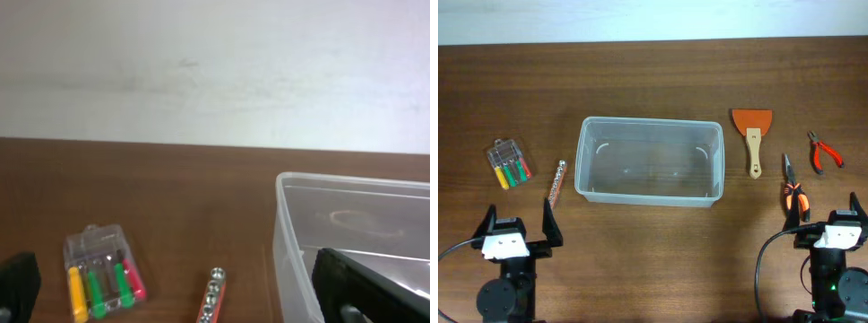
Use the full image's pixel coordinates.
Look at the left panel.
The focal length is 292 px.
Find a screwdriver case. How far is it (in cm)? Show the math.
Position in the image: (102, 271)
Endpoints: (67, 283), (132, 257)
Size in pixels = sqrt((132 - 67)**2 + (283 - 257)**2) = 70 px
Actual size ~ 7.3 cm
Distance from the camera = focal length * actual size / size in pixels = 292 * 7.3 / 70 = 30.5 cm
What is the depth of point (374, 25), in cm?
50.8
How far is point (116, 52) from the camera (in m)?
0.57
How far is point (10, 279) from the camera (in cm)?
7.9
